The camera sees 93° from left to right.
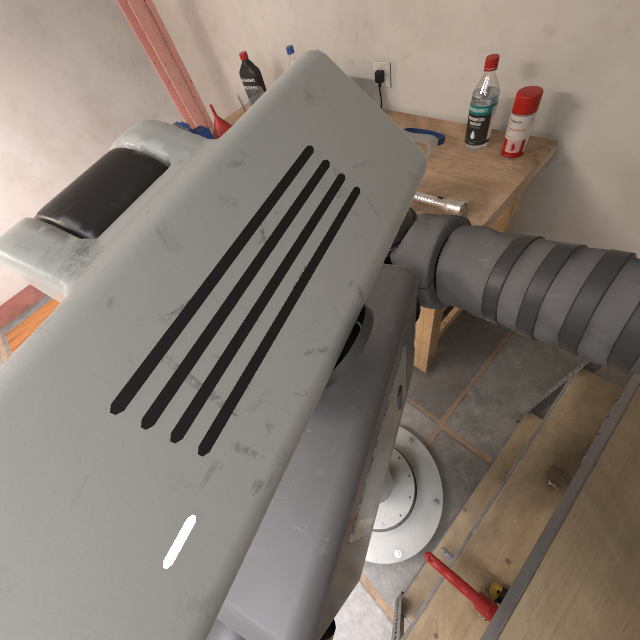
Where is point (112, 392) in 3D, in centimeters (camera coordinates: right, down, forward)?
(-5.2, 1.8, 7.6)

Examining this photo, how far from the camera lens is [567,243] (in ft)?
0.88

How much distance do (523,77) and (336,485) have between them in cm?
125.3

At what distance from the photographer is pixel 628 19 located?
27.88 inches

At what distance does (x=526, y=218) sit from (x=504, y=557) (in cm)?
116.1

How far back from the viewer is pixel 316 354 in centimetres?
10.2

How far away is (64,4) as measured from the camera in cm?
197.5

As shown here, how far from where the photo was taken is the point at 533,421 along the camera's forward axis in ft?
4.09

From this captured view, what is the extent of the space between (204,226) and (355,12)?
151.5 centimetres

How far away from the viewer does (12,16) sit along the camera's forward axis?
6.105ft

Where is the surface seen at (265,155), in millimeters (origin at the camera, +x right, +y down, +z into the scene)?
(-20, -59, 109)

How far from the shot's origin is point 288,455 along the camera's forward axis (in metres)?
0.09

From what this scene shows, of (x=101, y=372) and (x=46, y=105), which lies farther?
(x=46, y=105)

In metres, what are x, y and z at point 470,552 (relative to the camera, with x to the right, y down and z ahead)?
(0.363, 0.561, 0.734)

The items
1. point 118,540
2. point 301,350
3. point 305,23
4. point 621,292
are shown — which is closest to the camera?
point 118,540

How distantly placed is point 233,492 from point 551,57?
1273 mm

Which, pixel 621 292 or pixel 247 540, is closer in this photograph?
pixel 247 540

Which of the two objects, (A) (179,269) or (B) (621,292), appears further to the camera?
(B) (621,292)

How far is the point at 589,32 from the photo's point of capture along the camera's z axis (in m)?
0.76

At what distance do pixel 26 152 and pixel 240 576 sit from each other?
317.5cm

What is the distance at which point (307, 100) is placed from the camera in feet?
0.40

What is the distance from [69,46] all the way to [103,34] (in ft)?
0.82

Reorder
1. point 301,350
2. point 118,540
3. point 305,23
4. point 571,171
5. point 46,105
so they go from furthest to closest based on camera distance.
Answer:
point 46,105, point 305,23, point 571,171, point 301,350, point 118,540
